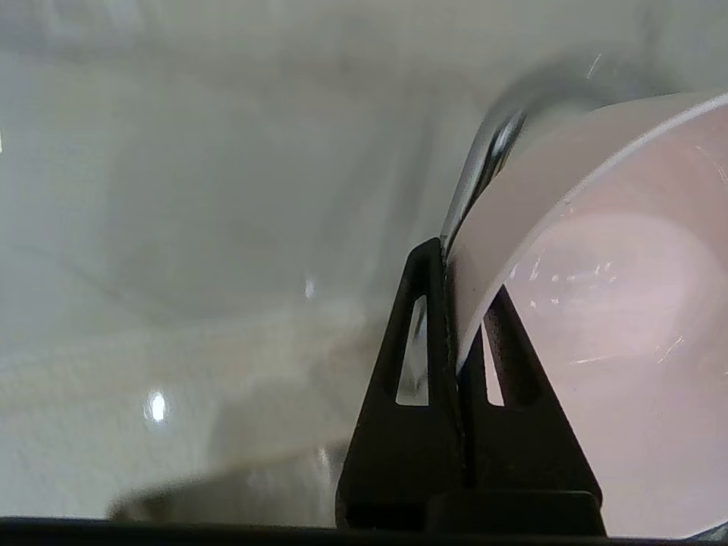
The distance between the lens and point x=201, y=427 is 39.9 cm.
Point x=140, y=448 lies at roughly 38.2 cm from the camera.
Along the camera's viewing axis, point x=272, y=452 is 39.7 cm out.
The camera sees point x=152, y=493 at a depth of 36.5 cm.
